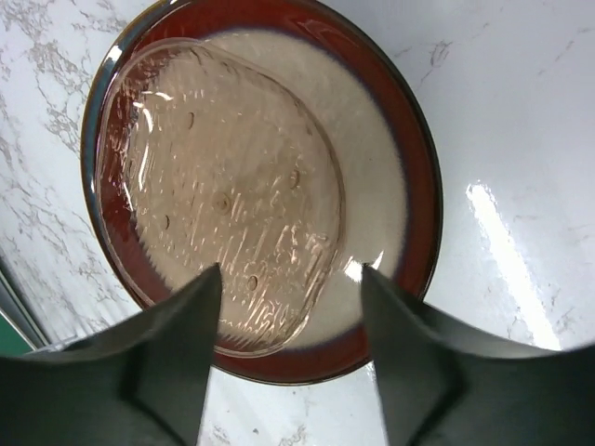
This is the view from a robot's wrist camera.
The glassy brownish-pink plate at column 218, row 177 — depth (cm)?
20.1 centimetres, roughly.
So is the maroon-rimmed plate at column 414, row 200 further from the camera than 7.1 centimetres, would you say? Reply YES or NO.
YES
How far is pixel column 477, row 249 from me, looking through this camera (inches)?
Looks like 7.8 inches.
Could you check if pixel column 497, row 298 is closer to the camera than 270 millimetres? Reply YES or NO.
YES
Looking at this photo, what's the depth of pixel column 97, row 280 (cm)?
Somewhere near 31.3 centimetres.
